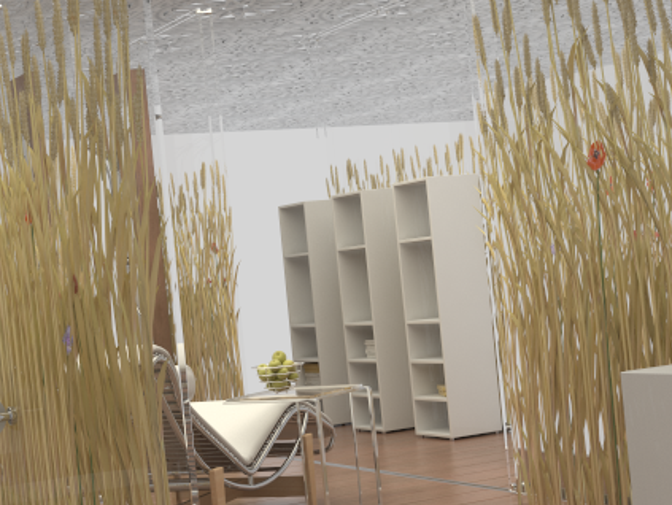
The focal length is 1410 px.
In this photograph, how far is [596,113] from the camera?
3474 mm

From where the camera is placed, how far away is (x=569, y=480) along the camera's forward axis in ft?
12.0

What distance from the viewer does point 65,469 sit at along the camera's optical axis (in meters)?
3.26

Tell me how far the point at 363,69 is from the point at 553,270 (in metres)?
5.56

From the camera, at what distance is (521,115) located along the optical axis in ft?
12.2

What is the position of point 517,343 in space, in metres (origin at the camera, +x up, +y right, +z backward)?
(-0.24, 0.48, -3.80)

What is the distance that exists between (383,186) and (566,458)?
539 centimetres

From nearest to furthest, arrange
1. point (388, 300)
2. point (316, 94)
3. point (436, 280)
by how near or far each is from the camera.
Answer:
point (436, 280)
point (388, 300)
point (316, 94)

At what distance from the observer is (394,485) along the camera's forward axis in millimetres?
6455

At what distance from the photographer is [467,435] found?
807cm

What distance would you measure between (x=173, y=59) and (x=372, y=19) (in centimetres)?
130

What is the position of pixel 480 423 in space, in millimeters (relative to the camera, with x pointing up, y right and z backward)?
(-960, 805, -7988)

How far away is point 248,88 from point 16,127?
388 inches

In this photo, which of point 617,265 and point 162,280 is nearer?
point 162,280

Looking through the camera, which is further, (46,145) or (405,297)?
(405,297)

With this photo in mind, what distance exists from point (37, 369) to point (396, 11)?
224 inches

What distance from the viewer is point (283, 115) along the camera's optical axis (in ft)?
51.1

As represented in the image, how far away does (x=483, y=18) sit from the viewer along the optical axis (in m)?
3.83

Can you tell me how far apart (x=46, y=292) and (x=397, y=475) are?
12.2 feet

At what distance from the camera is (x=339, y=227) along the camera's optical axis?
8.83 meters

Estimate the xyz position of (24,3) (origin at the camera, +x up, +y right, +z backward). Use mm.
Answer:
(581, -726, -3257)

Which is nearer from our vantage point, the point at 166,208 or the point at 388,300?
the point at 166,208

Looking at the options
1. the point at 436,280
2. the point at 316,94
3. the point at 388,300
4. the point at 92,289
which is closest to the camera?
the point at 92,289
